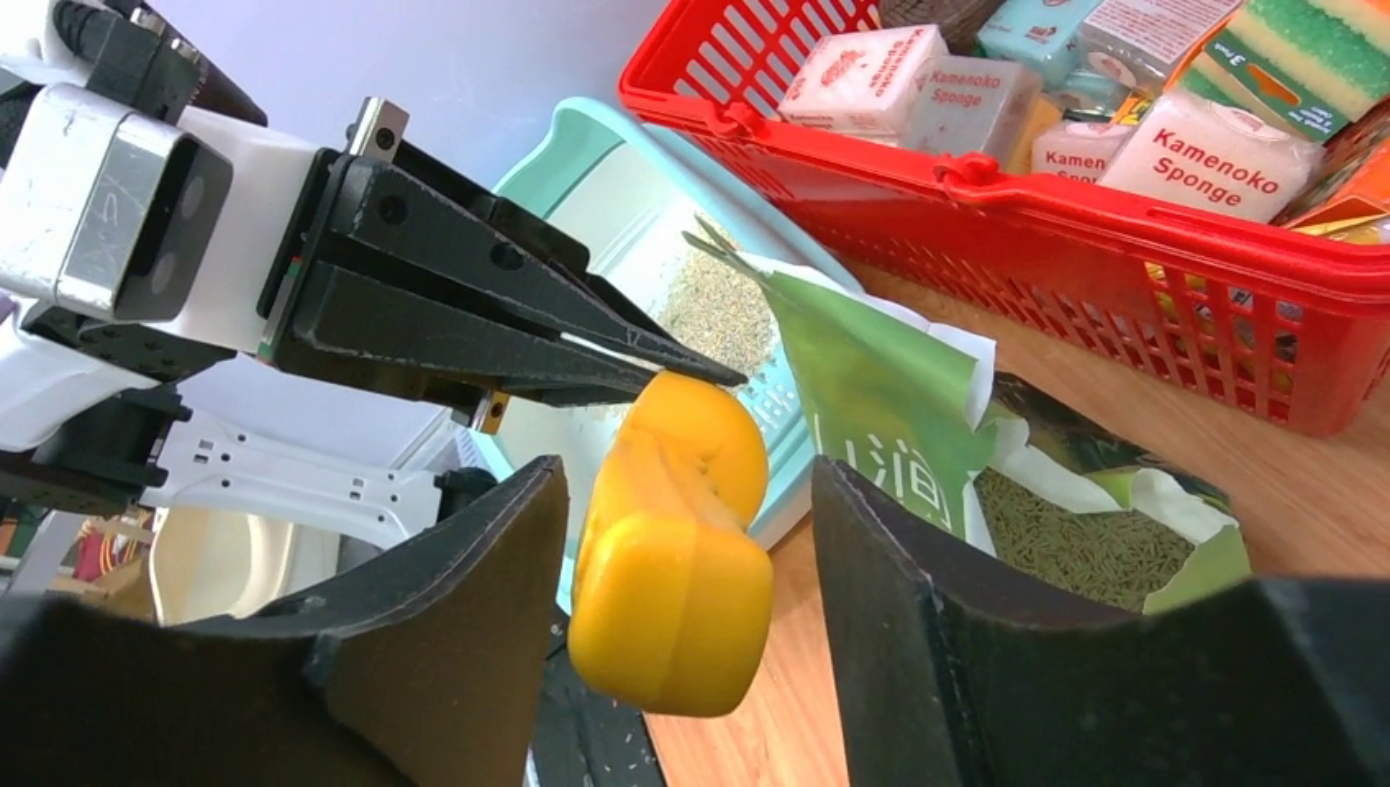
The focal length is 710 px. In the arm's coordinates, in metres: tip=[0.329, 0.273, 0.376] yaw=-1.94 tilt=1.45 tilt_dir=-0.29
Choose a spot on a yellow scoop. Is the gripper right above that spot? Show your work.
Yellow scoop: pixel (672, 569)
Spot straight below the gripper: (1044, 690)
Gap right in the image ≈ 0.017 m (measured parallel to the ground, though from here the point appears left of the landing spot)
Gap up in the image ≈ -0.028 m (measured parallel to the ground, though from here the point appears above the landing spot)
Image right, in the arm's axes = (cos(yaw), sin(yaw)) = (cos(-1.94), sin(-1.94)) = (-0.361, -0.933)
Image up, in the arm's axes = (-sin(yaw), cos(yaw)) = (0.933, -0.361)
Move = gap right · image right + gap up · image up = 0.017 · (-0.361, -0.933) + (-0.028) · (0.933, -0.361) = (-0.032, -0.006) m
Goal = tip + move = (0.329, 0.273) + (-0.032, -0.006) = (0.297, 0.267) m
Distance to move = √((-0.032)² + (-0.006)²) = 0.033 m
Lined up (within 0.02 m)? 0.033 ≥ 0.02, so no
